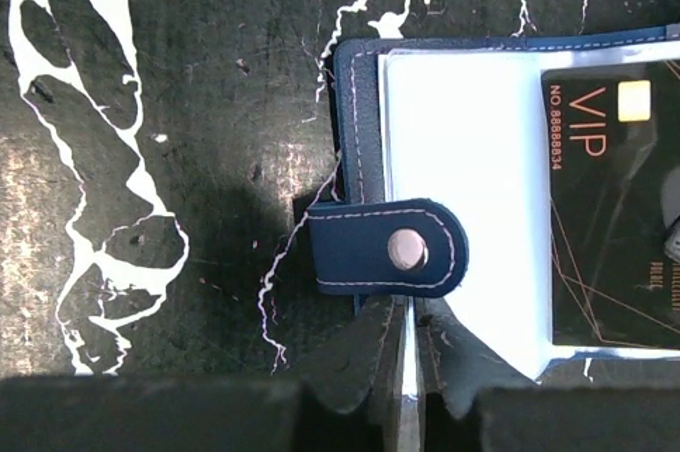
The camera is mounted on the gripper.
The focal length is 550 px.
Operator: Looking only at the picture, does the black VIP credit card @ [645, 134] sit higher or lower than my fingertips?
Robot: higher
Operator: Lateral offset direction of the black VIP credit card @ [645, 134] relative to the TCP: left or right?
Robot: right
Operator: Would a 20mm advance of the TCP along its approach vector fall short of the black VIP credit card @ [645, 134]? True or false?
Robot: true
